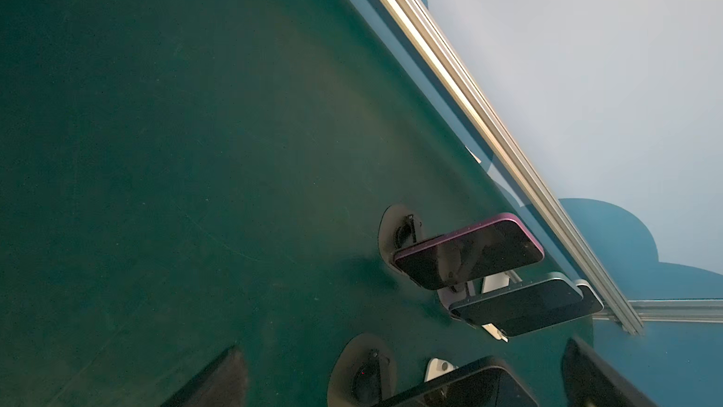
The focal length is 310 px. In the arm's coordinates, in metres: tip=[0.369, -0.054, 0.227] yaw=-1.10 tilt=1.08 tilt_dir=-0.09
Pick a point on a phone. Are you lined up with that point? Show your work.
Phone: at (491, 246)
Going straight down, the gripper lands at: (196, 333)
Error right in the picture ≈ 0.198 m
Error up in the picture ≈ 0.064 m
Picture right, in the arm's axes = (cos(yaw), sin(yaw)) = (cos(-1.10), sin(-1.10)) = (0.454, -0.891)
Picture up, in the arm's axes = (-sin(yaw), cos(yaw)) = (0.891, 0.454)
Move = error right × picture right + error up × picture up = 0.198 × (0.454, -0.891) + 0.064 × (0.891, 0.454) = (0.147, -0.147) m
New position = tip + move = (0.369, -0.054) + (0.147, -0.147) = (0.516, -0.201) m
Distance to move = √(0.147² + (-0.147)²) = 0.208 m
Lined up (within 0.02 m)? 0.208 ≥ 0.02, so no
